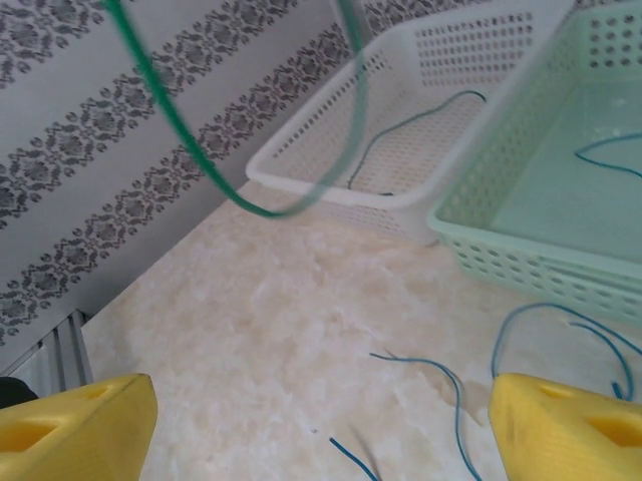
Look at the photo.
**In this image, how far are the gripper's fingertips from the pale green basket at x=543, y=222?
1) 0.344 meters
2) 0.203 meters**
1)

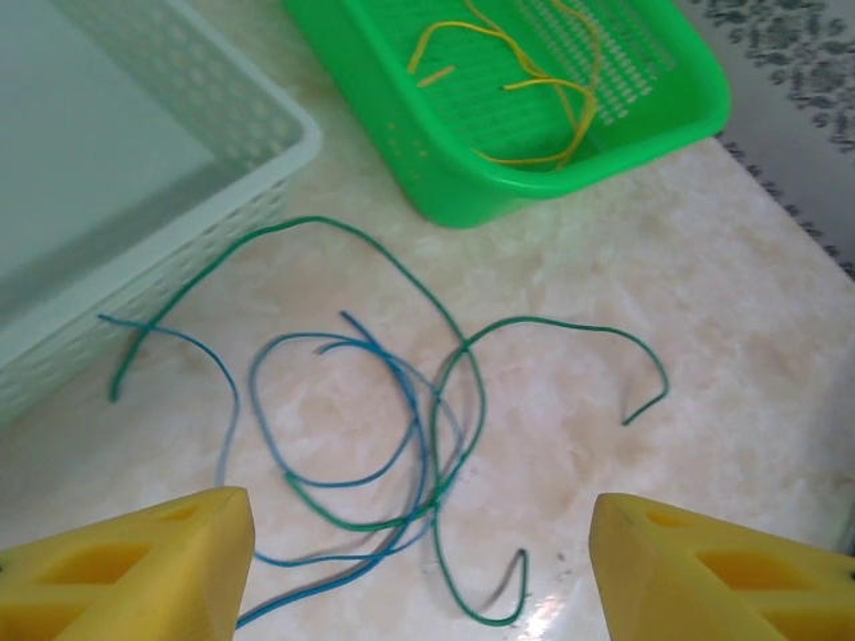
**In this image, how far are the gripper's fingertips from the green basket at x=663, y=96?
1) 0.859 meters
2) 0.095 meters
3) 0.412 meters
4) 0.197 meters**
3)

